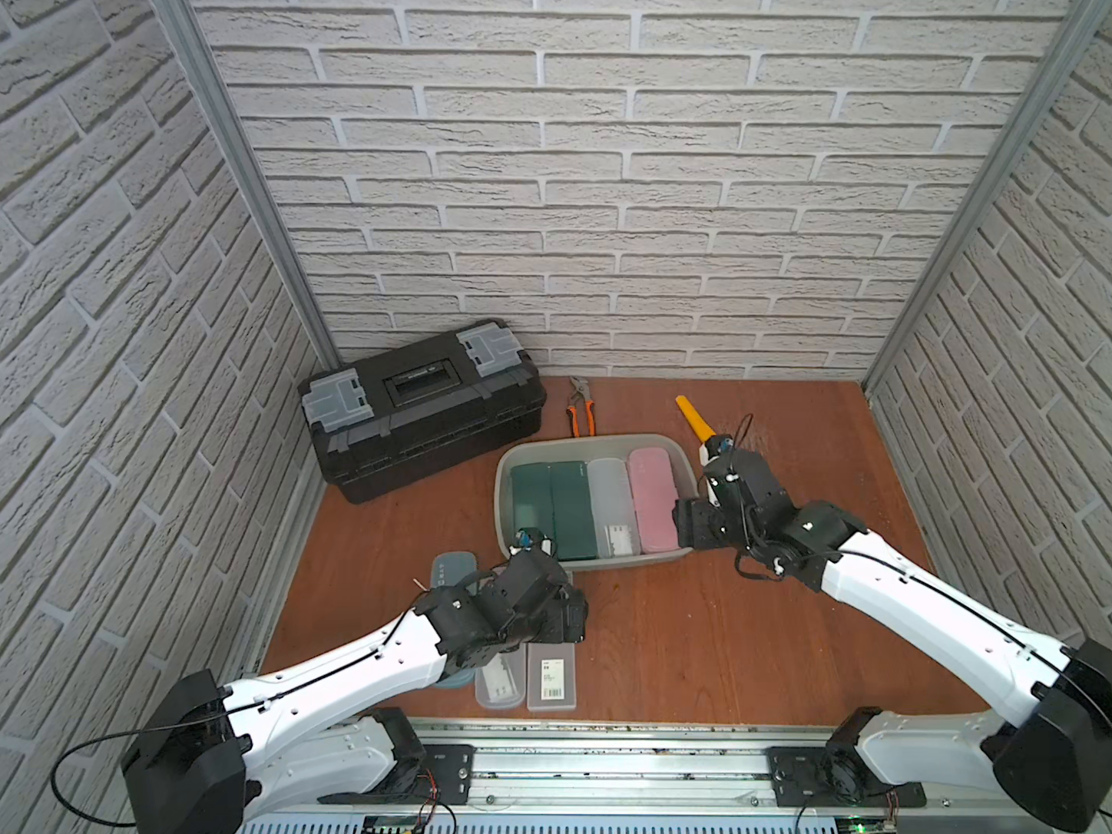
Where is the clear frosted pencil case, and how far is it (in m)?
(612, 521), 0.999 m
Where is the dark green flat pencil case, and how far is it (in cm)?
(573, 524), 97.9 cm
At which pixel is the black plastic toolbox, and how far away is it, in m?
(385, 426), 0.930 m
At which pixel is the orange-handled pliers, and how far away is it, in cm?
(580, 396), 119.9 cm
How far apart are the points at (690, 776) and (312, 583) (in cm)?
67.1
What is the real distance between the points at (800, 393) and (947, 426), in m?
0.289
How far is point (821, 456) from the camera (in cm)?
111.5
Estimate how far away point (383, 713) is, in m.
0.669
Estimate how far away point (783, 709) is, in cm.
82.0
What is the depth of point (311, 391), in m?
0.970
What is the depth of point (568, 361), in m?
1.230
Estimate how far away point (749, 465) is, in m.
0.600
